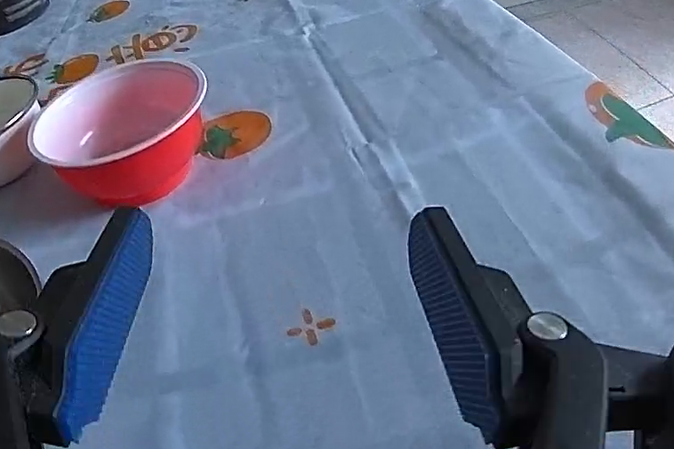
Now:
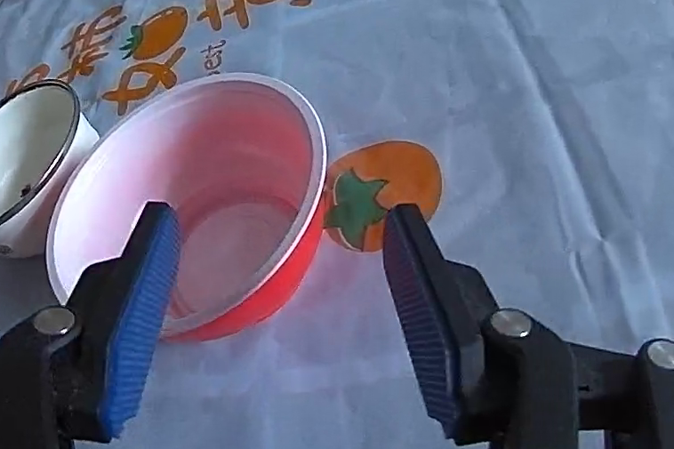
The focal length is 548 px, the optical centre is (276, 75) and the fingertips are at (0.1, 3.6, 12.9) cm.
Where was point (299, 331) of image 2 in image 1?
[186, 199]
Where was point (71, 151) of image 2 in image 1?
[30, 112]
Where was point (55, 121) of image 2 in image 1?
[9, 104]
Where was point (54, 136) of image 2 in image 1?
[14, 105]
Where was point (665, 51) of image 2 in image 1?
[417, 62]
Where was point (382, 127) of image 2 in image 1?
[234, 105]
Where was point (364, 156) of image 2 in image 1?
[223, 118]
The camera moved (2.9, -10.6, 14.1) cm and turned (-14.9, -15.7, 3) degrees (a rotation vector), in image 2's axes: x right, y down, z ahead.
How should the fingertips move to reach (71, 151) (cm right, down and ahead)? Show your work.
Same point in image 1: (30, 112)
Lens distortion: noticeable, but triangulation still works here
Without the rotation = (30, 112) rotated by (14.9, 15.7, -3) degrees = (191, -22)
Parallax in y = -22 - 151 = -173 px
Pixels from centre = -22 - 75 = -97 px
Depth = (focal length * move down - pixels from centre * move ahead) / parallax = (548 * (-10.6) - (-97) * 14.1) / (-173) = (-5808.8 - (-1367.7)) / (-173) = -4441.1 / (-173) = 25.7 cm
Right of the camera: about -10.2 cm
Down from the camera: about 3.8 cm
Offset = (right, down, depth) - fingertips = (-10.2, 3.8, 25.7) - (0.1, 3.6, 12.9) = (-10.3, 0.2, 12.8) cm
Between the fingers? no
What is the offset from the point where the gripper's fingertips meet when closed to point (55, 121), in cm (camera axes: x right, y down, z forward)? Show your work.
Same point in image 1: (9, 104)
Lens distortion: noticeable, but triangulation still works here
Without the rotation = (9, 104) rotated by (14.9, 15.7, -3) degrees = (173, -28)
Parallax in y = -28 - 121 = -149 px
Pixels from centre = -28 - 75 = -103 px
Depth = (focal length * move down - pixels from centre * move ahead) / parallax = (548 * (-10.6) - (-103) * 14.1) / (-149) = (-5808.8 - (-1452.3)) / (-149) = -4356.5 / (-149) = 29.2 cm
Right of the camera: about -12.6 cm
Down from the camera: about 2.6 cm
Offset = (right, down, depth) - fingertips = (-12.6, 2.6, 29.2) - (0.1, 3.6, 12.9) = (-12.7, -1.0, 16.3) cm
Between the fingers? no
